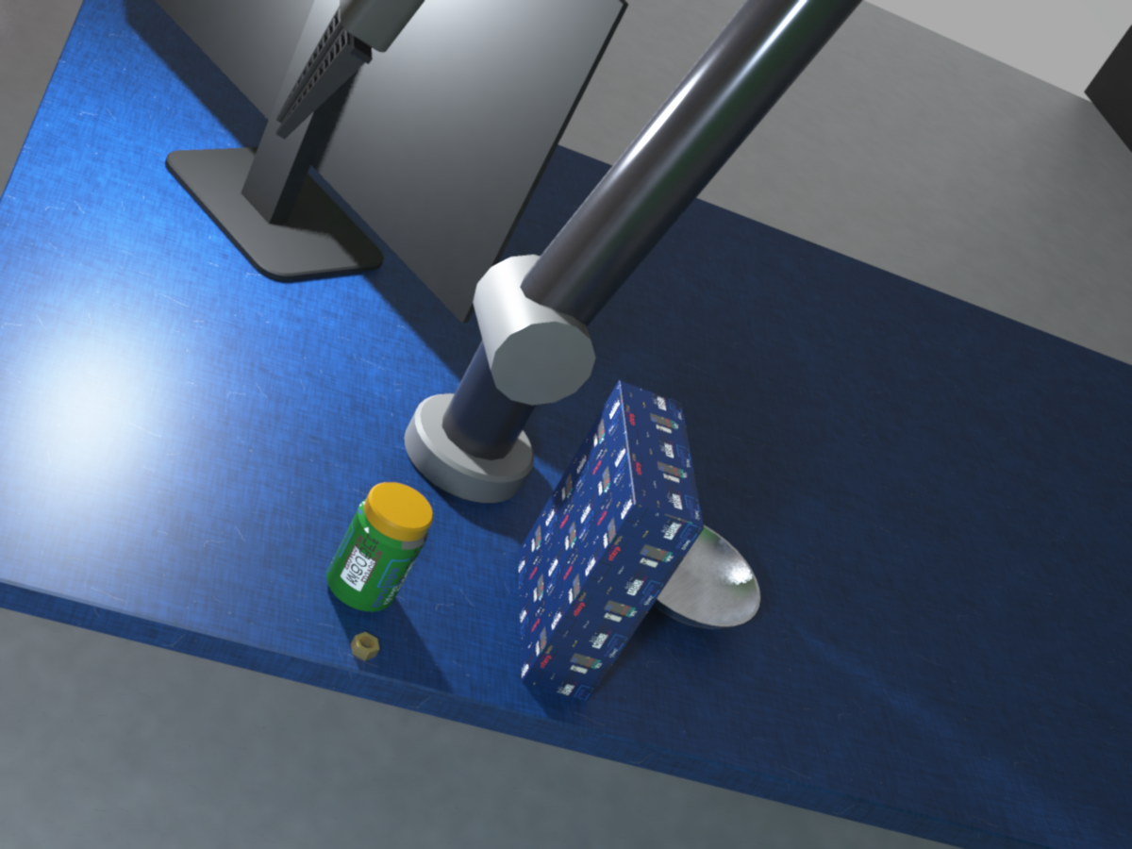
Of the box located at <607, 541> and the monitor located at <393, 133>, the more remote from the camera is the monitor.
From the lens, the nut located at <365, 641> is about one hundred twenty-six centimetres away.
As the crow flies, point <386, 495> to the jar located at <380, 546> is four centimetres.
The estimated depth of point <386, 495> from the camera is one hundred twenty-six centimetres.
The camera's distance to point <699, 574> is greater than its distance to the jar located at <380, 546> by twenty-nine centimetres.
